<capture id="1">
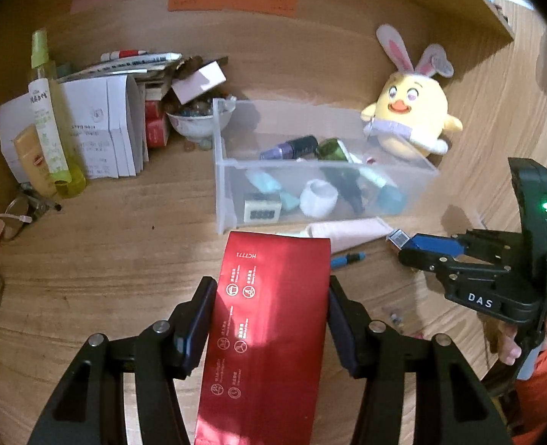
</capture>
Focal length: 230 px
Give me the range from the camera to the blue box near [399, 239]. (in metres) Approx. 0.212 metres
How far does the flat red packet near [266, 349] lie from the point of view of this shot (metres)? Approx. 0.089 metres
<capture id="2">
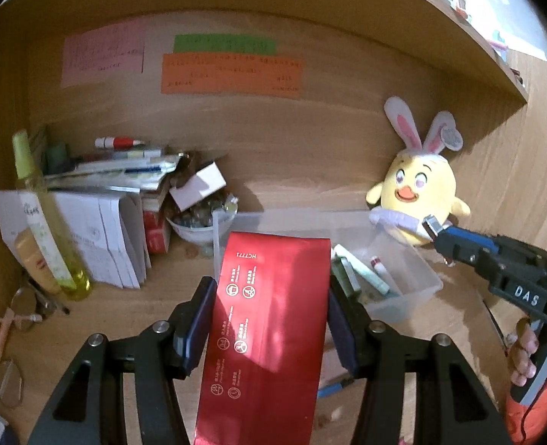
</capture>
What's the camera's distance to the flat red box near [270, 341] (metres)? Approx. 0.091 metres
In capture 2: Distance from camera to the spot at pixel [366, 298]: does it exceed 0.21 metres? Yes
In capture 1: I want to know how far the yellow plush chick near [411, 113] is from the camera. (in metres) Approx. 0.325 metres
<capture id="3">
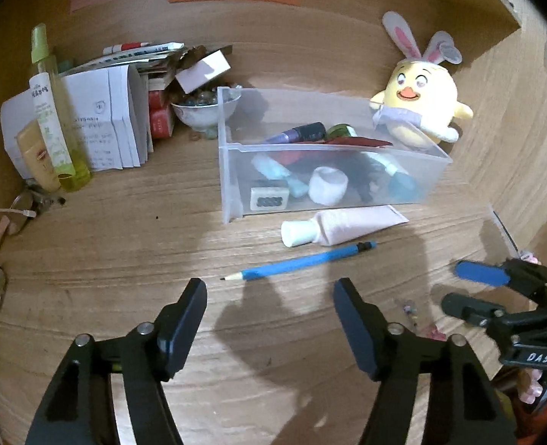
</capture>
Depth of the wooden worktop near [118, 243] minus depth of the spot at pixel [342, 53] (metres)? Approx. -0.160 metres
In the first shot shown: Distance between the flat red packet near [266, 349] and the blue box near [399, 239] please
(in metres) Approx. 0.183 metres
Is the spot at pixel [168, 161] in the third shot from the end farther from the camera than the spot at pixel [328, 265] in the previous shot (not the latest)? Yes
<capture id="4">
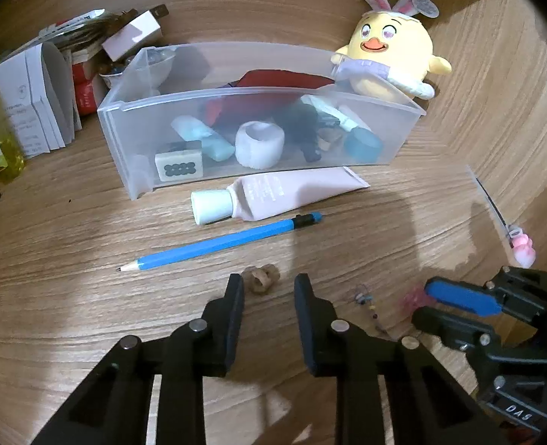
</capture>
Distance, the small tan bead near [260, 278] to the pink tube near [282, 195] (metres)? Approx. 0.060 metres
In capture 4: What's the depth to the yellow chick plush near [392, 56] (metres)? Approx. 0.243 metres
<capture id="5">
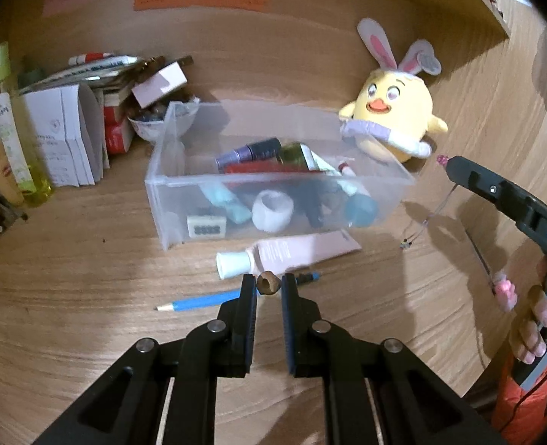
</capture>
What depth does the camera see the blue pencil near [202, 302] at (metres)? Approx. 0.165 metres
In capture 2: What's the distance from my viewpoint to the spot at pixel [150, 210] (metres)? Approx. 0.260 metres
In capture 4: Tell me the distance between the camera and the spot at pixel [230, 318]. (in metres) Approx. 0.084 metres
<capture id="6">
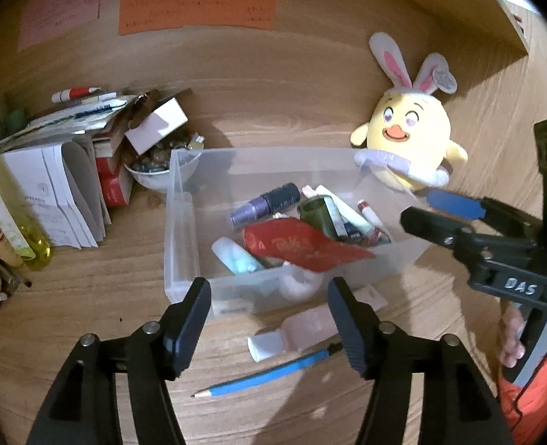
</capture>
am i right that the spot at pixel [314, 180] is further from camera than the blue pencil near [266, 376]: Yes
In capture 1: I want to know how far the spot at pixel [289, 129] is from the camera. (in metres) Approx. 0.319 metres
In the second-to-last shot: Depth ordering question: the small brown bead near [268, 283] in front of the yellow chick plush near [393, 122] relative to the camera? Yes
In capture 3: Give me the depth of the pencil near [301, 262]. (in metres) Approx. 0.182 metres
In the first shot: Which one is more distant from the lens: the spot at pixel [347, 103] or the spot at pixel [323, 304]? The spot at pixel [347, 103]
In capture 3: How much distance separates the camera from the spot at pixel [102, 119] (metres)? Approx. 0.193 metres
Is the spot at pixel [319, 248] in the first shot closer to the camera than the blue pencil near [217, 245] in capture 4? Yes
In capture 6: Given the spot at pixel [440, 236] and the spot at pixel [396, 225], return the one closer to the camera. The spot at pixel [440, 236]
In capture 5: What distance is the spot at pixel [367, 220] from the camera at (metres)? Approx. 0.253 metres
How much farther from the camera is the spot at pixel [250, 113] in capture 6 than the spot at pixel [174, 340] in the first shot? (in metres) 0.262 metres
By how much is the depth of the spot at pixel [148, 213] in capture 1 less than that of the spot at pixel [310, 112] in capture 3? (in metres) 0.082 metres
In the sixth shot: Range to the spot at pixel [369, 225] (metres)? Approx. 0.276 metres
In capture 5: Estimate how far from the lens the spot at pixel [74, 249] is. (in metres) Approx. 0.168 metres
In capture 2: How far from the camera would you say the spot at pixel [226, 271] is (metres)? Approx. 0.110 metres
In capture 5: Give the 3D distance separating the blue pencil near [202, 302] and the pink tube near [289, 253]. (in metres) Approx. 0.086 metres
